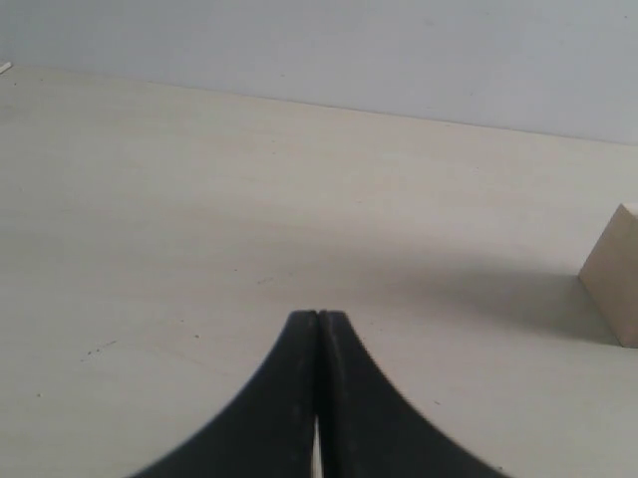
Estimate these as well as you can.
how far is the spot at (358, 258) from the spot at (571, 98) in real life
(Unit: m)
The distance is about 0.439 m.

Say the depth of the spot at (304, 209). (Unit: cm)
46.6 cm.

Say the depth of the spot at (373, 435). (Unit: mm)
The spot at (373, 435) sits about 68 mm away.

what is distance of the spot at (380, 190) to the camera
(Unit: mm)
That's 514 mm.

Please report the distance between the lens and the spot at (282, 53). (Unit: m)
Estimated at 0.625 m.

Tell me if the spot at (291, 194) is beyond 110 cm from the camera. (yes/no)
no

